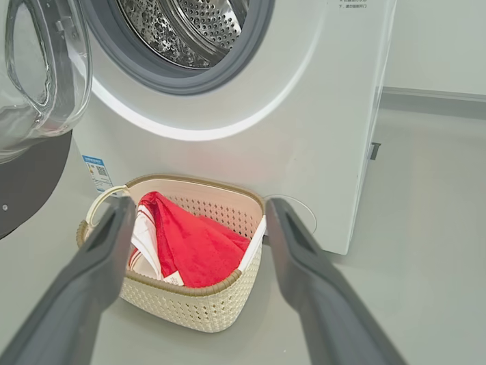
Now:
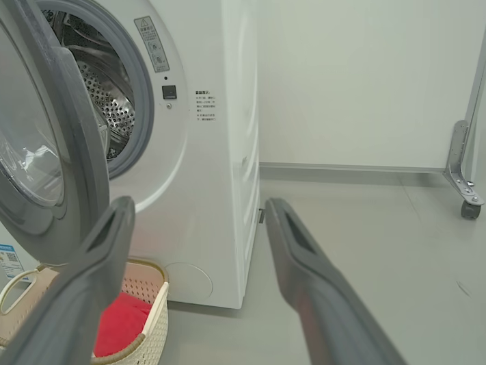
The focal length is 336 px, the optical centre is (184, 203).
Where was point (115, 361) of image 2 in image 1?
[208, 294]
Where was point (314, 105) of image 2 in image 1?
[469, 10]
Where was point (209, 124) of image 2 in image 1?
[356, 14]
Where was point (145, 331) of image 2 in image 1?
[241, 267]
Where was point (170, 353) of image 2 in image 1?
[259, 291]
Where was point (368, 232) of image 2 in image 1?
out of view
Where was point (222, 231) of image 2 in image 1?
[342, 162]
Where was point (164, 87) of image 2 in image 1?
out of view
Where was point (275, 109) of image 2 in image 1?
[413, 15]
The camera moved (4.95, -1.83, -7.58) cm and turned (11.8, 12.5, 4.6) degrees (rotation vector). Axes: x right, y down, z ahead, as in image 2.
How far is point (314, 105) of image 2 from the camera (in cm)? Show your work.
Same point in image 1: (469, 10)
Lens distortion: too large to triangulate
Depth by eye ≈ 100.3 cm
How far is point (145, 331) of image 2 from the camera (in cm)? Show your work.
Same point in image 1: (241, 267)
Lens distortion: small
Without the rotation = (241, 267) rotated by (-11.8, -12.5, -4.6) degrees = (176, 339)
Shift in x = 176 - 145 = 31 px
Pixels from centre = 176 - 184 = -8 px
Depth = (focal length × move right - pixels from centre × move ahead) / shift = (336 × 4.95 - (-8) × (-7.58)) / 31 = (1663.2 - 60.64) / 31 = 1602.56 / 31 = 51.7 cm
